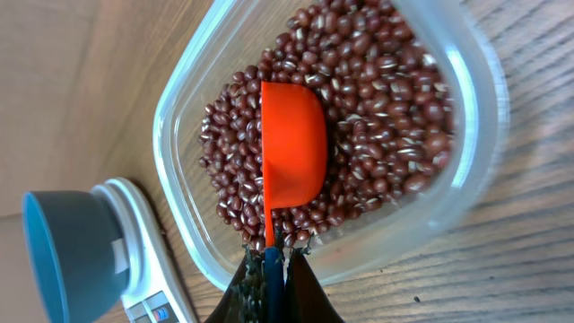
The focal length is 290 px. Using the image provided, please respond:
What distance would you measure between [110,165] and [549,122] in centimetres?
48.0

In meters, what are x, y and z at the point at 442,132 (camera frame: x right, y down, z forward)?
(0.056, -0.010, 0.104)

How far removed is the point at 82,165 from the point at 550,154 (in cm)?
62.6

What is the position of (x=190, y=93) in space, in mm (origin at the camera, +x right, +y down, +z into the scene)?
(-50, -35, 155)

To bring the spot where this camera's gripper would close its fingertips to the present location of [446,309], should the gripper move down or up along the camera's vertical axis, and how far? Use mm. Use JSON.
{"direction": "down", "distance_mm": 43}

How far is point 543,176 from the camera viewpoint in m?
0.118

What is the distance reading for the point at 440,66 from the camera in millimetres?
102

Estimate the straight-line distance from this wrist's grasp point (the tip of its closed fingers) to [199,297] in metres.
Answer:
0.262

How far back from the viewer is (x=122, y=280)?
31.9cm

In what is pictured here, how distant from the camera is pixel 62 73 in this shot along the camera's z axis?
46.8cm

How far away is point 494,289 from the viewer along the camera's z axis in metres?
0.135

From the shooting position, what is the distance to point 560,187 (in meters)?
0.116

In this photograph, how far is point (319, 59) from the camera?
0.132 m

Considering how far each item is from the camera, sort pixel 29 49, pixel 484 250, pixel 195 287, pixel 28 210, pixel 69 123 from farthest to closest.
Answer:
pixel 69 123
pixel 29 49
pixel 28 210
pixel 195 287
pixel 484 250

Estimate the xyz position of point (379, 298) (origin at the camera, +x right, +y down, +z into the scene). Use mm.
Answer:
(57, 83, 174)

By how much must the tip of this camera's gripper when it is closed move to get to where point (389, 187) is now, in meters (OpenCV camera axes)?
(0.043, -0.023, 0.024)

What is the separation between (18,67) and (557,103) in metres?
0.603

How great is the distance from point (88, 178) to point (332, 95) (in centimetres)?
52.9

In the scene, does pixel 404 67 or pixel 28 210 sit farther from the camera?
pixel 28 210

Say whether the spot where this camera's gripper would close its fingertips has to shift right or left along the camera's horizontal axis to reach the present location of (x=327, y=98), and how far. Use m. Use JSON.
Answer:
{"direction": "right", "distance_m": 0.019}

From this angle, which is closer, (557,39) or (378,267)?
(557,39)

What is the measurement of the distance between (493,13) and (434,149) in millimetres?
69

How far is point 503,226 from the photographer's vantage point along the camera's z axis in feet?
0.425

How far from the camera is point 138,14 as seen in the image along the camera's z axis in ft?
1.042

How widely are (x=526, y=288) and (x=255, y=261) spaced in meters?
0.127

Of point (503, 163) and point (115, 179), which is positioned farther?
point (115, 179)

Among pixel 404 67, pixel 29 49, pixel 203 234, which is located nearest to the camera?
pixel 404 67
